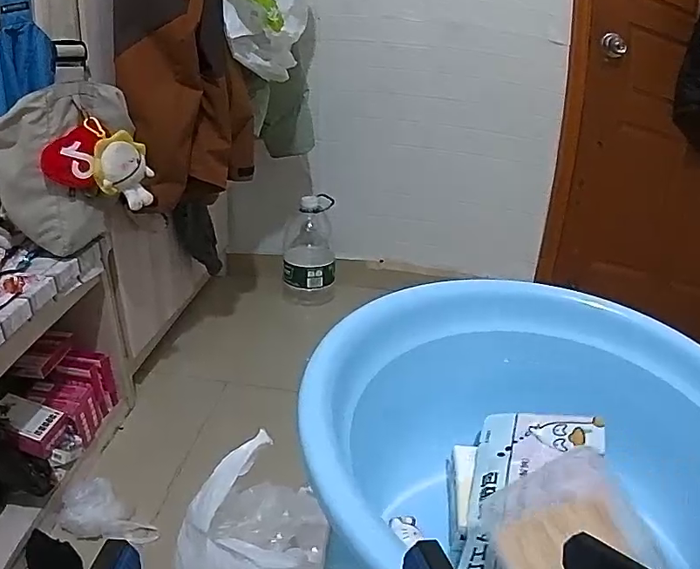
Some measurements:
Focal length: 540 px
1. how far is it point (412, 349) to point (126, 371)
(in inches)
The distance is about 39.3 in.
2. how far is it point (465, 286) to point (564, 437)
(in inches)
The distance is about 4.1 in.
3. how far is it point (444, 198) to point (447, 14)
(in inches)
The distance is about 22.4 in.
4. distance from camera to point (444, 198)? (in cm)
I'd estimate 163.7 cm.
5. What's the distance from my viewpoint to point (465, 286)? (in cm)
That's 31.9 cm.
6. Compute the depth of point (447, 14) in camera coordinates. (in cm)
About 138.9 cm from the camera.
